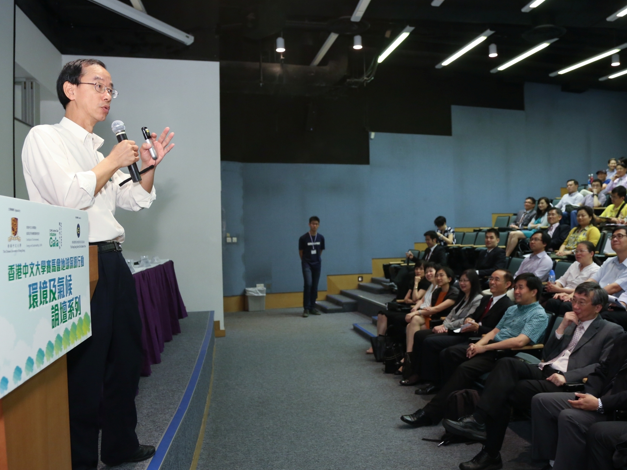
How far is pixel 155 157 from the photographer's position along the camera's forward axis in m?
1.70

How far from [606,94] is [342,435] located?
35.8ft

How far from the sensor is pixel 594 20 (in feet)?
20.5

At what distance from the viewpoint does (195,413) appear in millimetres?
2681

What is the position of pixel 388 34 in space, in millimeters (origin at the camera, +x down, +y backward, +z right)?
(-2948, -6982, 1094)

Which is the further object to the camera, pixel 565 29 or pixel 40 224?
pixel 565 29

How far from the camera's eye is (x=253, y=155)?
8.07m

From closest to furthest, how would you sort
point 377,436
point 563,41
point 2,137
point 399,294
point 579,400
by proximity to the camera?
point 579,400 → point 377,436 → point 2,137 → point 399,294 → point 563,41

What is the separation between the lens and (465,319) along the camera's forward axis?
384cm

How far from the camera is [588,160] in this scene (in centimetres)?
1038

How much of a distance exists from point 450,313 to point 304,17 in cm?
450

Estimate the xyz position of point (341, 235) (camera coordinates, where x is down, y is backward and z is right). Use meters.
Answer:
(0.00, -8.58, 0.50)

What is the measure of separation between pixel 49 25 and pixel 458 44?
5.92m

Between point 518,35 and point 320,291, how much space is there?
5.20m

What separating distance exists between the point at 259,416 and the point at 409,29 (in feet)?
17.5

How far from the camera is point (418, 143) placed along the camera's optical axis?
9.09 m

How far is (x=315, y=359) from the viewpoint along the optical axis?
4.79 m

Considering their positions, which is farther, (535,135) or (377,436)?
(535,135)

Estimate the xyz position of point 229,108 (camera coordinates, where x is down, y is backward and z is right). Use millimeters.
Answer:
(-2094, -7865, -1400)

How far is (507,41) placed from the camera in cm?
769

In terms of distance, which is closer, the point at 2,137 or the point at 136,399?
the point at 136,399

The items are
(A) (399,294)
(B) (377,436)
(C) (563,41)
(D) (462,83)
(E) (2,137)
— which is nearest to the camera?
(B) (377,436)

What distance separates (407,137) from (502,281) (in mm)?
5881
